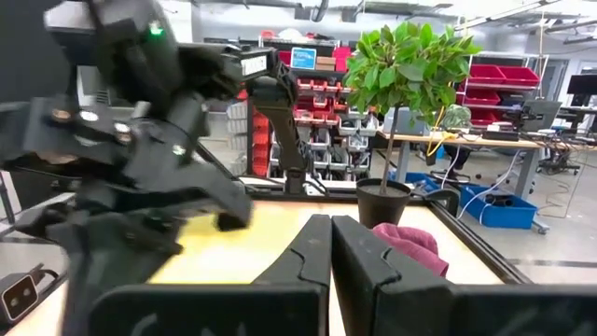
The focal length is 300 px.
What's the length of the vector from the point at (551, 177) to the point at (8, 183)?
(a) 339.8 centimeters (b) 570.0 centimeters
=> b
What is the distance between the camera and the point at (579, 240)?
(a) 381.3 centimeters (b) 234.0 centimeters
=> b
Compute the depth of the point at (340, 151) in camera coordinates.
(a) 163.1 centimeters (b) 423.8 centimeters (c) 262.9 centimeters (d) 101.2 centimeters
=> c
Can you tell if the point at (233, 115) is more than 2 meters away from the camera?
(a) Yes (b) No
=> a
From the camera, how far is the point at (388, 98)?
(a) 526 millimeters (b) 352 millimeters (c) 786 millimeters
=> a
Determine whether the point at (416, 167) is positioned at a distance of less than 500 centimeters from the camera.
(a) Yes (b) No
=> a
